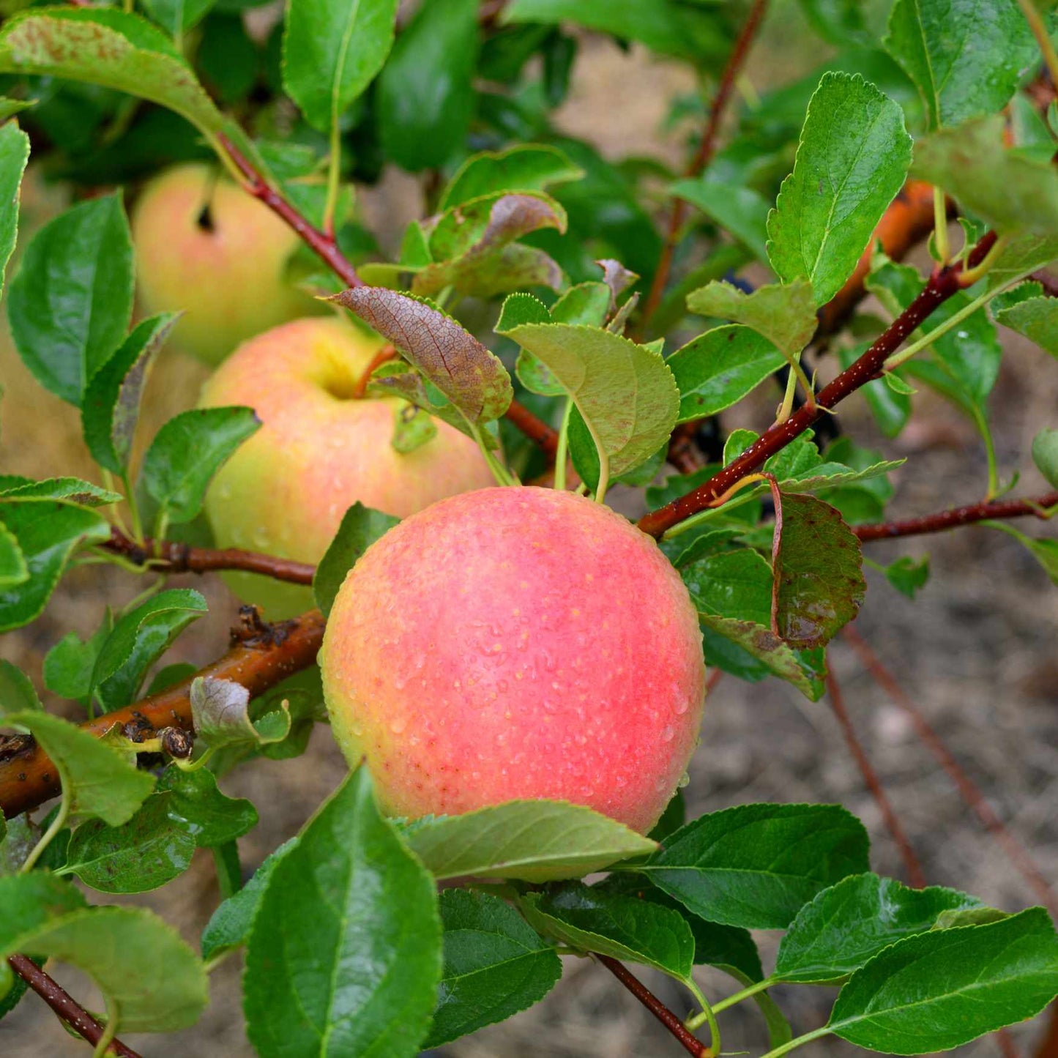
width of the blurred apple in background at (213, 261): 69 mm
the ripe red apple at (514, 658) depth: 355 mm
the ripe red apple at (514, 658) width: 80 mm
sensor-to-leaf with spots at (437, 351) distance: 369 mm
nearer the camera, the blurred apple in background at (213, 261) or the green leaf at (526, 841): the green leaf
